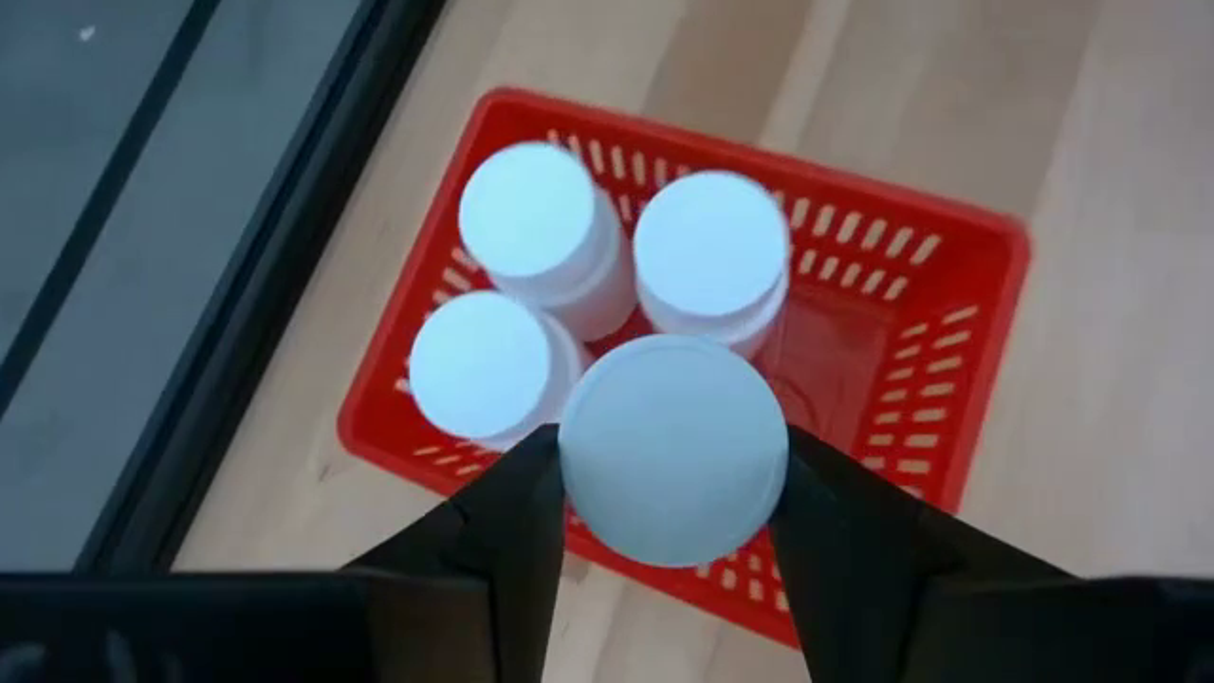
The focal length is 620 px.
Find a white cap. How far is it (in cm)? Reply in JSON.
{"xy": [672, 439], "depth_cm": 9.0}
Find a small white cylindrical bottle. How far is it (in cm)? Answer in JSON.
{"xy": [541, 234], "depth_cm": 14.0}
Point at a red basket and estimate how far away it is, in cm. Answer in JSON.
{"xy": [879, 357], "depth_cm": 19.2}
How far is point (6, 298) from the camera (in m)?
1.059
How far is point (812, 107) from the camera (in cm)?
21.6
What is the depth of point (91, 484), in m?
0.931
